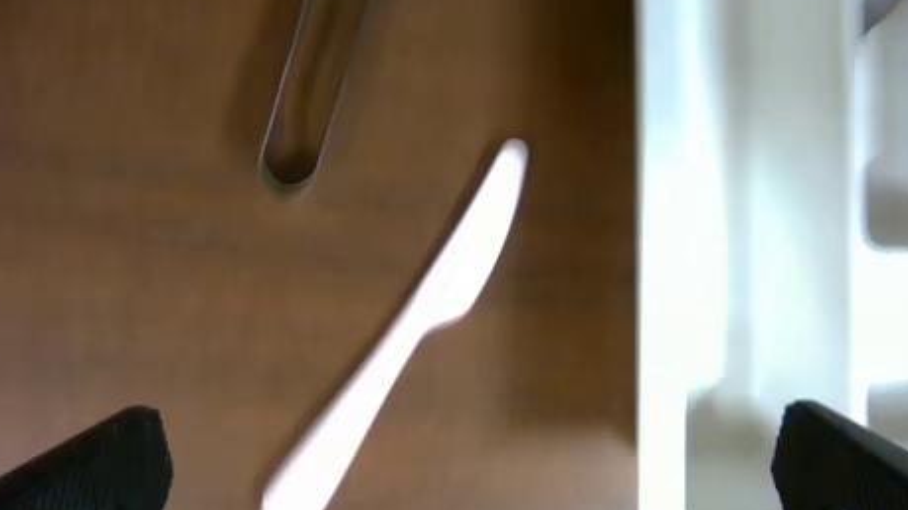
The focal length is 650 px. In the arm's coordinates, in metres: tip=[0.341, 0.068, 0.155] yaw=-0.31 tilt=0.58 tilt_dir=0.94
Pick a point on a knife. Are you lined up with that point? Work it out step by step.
Knife: pixel (406, 340)
Where the gripper would land: (390, 331)
Error right in the image ≈ 0.006 m
Error up in the image ≈ -0.003 m
Image right, in the arm's axes = (cos(yaw), sin(yaw)) = (cos(-0.31), sin(-0.31)) = (0.952, -0.305)
Image up, in the arm's axes = (-sin(yaw), cos(yaw)) = (0.305, 0.952)
Move = error right * image right + error up * image up = 0.006 * (0.952, -0.305) + (-0.003) * (0.305, 0.952) = (0.005, -0.005) m
New position = tip + move = (0.341, 0.068) + (0.005, -0.005) = (0.346, 0.063) m
Length of the move = sqrt(0.005^2 + (-0.005)^2) = 0.007 m
Lined up (within 0.02 m)? 0.007 < 0.02, so yes
